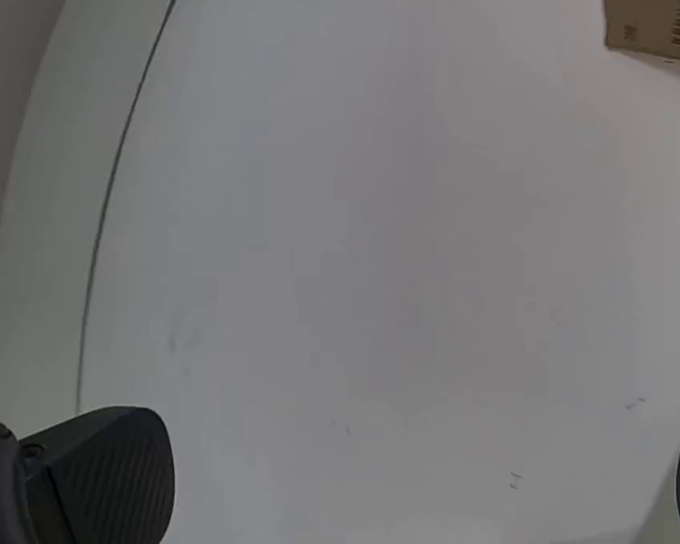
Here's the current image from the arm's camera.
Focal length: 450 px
Quick one: the spot at <366, 497> or the spot at <546, 273>, which is farther out from the camera? Answer: My answer is the spot at <366, 497>.
Quick one: the spot at <447, 482> or the spot at <673, 185>, which is farther out from the camera? Answer: My answer is the spot at <447, 482>.
the depth at the spot at <579, 107>? Answer: Somewhere near 106.6 centimetres.
Give me the range from the camera to the spot at <549, 381>. Answer: Approximately 111.9 centimetres.
Tell me the distance from the camera to the spot at <550, 97>. Answer: Somewhere near 110.7 centimetres.
